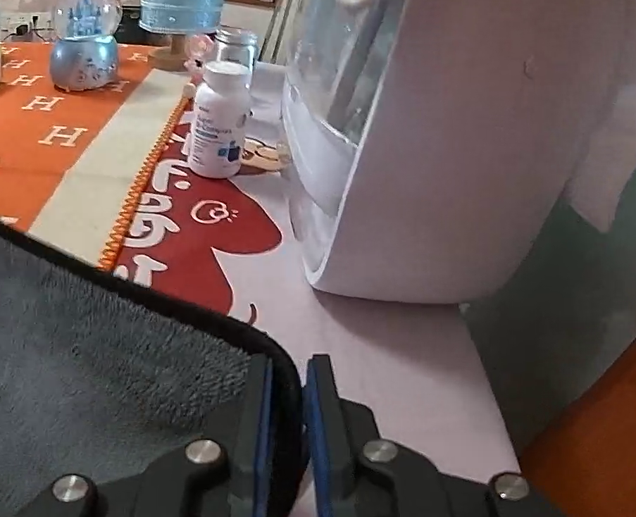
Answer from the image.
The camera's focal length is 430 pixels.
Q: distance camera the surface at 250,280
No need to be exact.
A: 30 centimetres
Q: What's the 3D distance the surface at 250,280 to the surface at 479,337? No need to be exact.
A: 20 centimetres
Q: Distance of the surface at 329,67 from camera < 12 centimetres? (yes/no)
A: No
